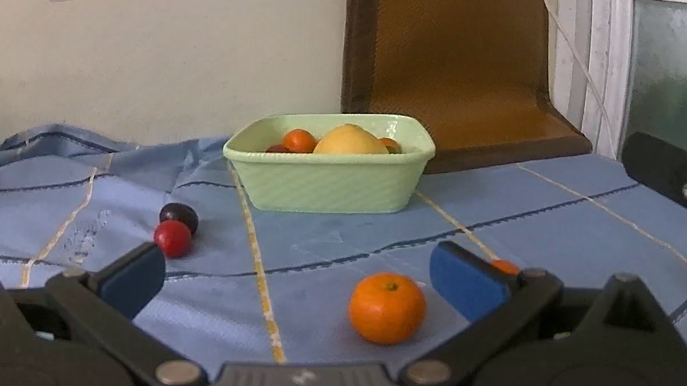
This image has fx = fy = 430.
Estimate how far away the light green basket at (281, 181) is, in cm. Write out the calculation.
Actual size ≈ 15.1 cm
Opposite edges: (231, 163), (426, 163)
Apparent size = 426 - 231 = 195 px
Depth = focal length * actual size / apparent size = 430 * 15.1 / 195 = 33.3 cm
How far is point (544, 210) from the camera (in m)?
0.323
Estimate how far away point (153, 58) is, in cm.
46.6
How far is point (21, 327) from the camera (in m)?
0.063
